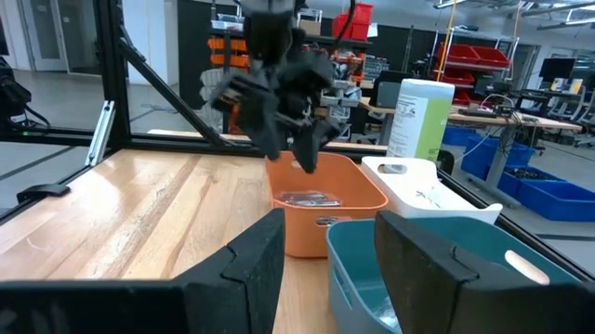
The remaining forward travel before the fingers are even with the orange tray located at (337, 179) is 40.6 centimeters.
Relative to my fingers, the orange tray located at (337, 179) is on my right.
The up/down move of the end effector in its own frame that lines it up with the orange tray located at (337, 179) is 15.4 centimeters down.
